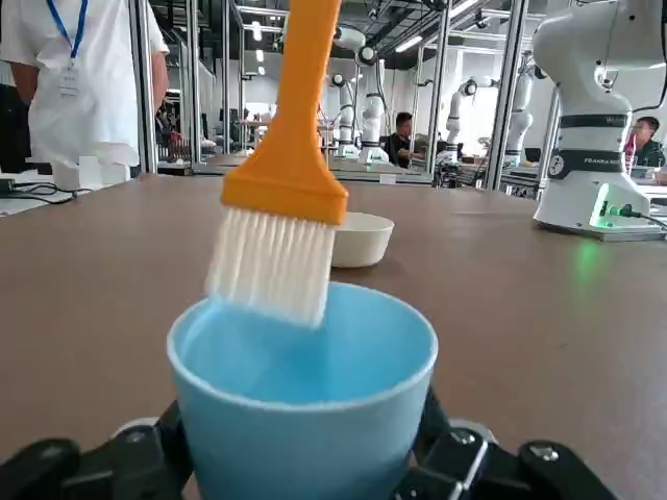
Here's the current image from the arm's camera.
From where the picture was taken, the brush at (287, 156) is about 12.3 centimeters away.
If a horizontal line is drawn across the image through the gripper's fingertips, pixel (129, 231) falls above it.
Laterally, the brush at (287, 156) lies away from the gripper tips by 0.6 centimeters to the left.
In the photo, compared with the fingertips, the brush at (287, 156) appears higher.
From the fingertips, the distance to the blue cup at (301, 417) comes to 7.1 centimeters.
